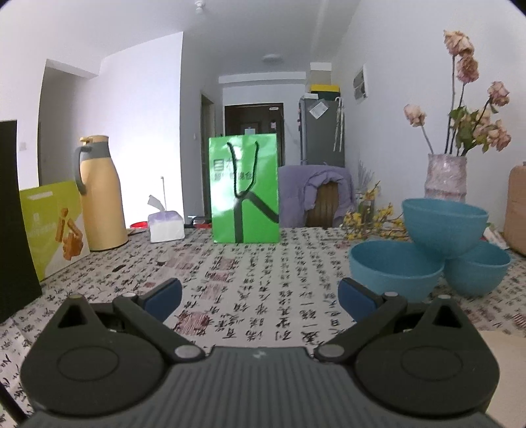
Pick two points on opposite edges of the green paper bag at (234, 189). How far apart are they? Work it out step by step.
Real span ≈ 17.9 cm
Edges: (210, 190), (277, 188)
Apparent span = √((277 - 210)² + (190 - 188)²) = 67 px
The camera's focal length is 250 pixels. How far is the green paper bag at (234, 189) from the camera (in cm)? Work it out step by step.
Depth = focal length · real span / apparent span = 250 · 17.9 / 67 = 66.8 cm
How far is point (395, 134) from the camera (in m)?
1.616
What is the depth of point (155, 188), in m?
3.016
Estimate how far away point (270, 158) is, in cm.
62.3
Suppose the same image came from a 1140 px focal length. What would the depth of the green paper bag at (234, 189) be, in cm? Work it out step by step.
Depth = focal length · real span / apparent span = 1140 · 17.9 / 67 = 304.6 cm
